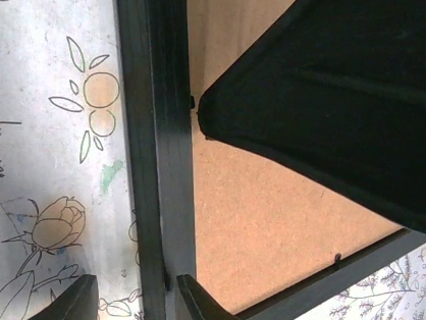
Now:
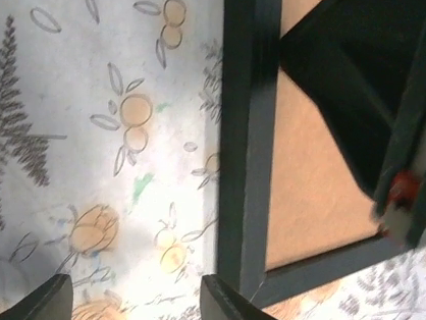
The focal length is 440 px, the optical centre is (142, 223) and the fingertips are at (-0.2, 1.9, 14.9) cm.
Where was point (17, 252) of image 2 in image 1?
out of view
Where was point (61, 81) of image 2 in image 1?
[12, 58]
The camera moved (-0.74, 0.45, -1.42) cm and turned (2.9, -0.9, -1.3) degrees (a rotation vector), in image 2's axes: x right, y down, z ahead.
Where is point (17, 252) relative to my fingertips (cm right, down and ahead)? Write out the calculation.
Same point in image 1: out of view, so can't triangulate
Estimated depth ≈ 14.1 cm
Right of the camera = (x - centre x) × depth / focal length = (17 - 142) × 14.1 / 440 = -4.0 cm
Down from the camera = (y - centre y) × depth / focal length = (252 - 223) × 14.1 / 440 = 0.9 cm
Offset = (right, down, depth) - fingertips = (-4.0, 0.9, 14.1) - (-0.2, 1.9, 14.9) = (-3.8, -1.0, -0.8) cm
Between the fingers? maybe
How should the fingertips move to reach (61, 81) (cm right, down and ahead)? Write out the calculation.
Same point in image 1: (12, 58)
Lens distortion: small
Without the rotation = (12, 58) rotated by (-2.9, 0.9, 1.3) degrees = (25, 81)
Disparity in x = 25 - 61 = -36 px
Pixels from centre = 25 - 142 = -117 px
Depth = (focal length × move right - pixels from centre × move ahead) / disparity = (440 × (-0.74) - (-117) × (-1.42)) / (-36) = (-325.6 - 166.14) / (-36) = -491.74 / (-36) = 13.7 cm
Right of the camera = (x - centre x) × depth / focal length = (61 - 142) × 13.7 / 440 = -2.5 cm
Down from the camera = (y - centre y) × depth / focal length = (81 - 223) × 13.7 / 440 = -4.4 cm
Offset = (right, down, depth) - fingertips = (-2.5, -4.4, 13.7) - (-0.2, 1.9, 14.9) = (-2.3, -6.3, -1.2) cm
Between the fingers? no
